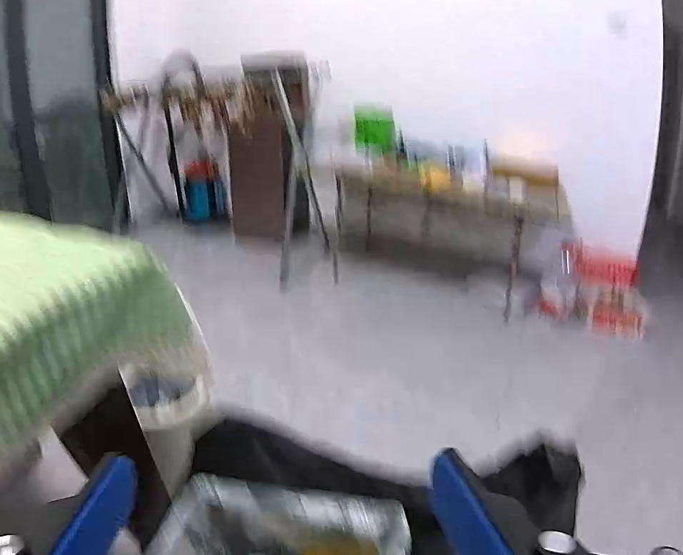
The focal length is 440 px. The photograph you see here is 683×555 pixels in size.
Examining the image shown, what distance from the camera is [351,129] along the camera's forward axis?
87.21 inches

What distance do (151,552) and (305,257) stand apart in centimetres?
195.9

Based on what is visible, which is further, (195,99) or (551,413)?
(195,99)

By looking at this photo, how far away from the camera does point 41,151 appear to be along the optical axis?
2036mm

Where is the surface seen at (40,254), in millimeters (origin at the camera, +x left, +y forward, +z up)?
(309, 381, 34)

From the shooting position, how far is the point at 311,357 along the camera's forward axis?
57.71 inches

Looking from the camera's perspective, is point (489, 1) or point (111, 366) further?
point (489, 1)

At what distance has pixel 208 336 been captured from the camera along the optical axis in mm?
1562

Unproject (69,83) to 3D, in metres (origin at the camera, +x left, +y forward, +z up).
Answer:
(1.552, 2.076, 1.234)

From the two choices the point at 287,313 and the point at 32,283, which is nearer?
the point at 32,283

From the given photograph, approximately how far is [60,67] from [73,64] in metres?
0.099

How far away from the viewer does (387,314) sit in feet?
5.714

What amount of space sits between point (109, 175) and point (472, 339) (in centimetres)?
237.6

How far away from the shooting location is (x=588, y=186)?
1.798m

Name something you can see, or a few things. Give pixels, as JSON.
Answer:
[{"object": "pale bin", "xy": [166, 413]}]

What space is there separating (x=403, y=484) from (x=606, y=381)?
130.5 cm

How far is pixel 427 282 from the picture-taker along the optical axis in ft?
6.561

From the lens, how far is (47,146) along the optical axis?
2.064 metres
